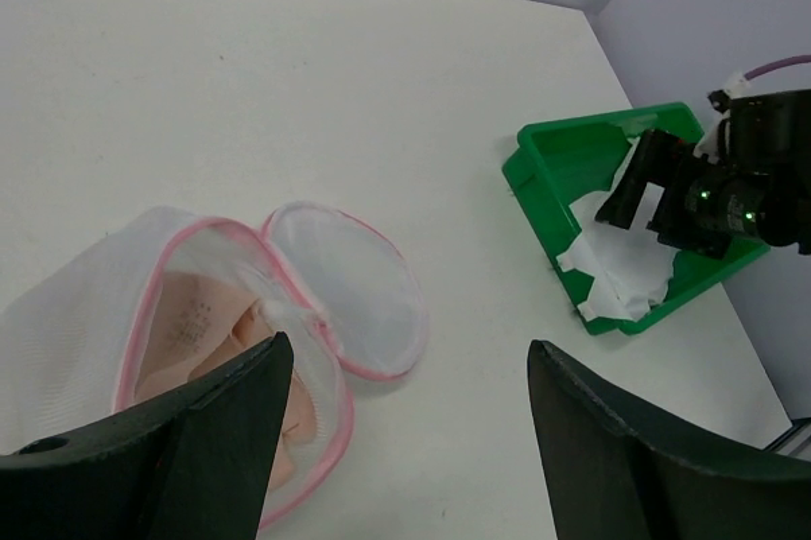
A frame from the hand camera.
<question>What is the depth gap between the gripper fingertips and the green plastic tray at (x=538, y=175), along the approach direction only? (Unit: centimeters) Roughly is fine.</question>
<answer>~36 centimeters</answer>
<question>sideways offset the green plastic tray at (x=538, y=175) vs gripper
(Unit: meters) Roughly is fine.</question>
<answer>right 0.12 meters</answer>
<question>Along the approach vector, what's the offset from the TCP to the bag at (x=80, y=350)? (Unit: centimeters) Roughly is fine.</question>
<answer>~7 centimeters</answer>
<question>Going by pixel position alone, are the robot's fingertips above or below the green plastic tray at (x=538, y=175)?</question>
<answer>below</answer>
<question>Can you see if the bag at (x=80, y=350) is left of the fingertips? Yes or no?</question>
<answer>yes</answer>
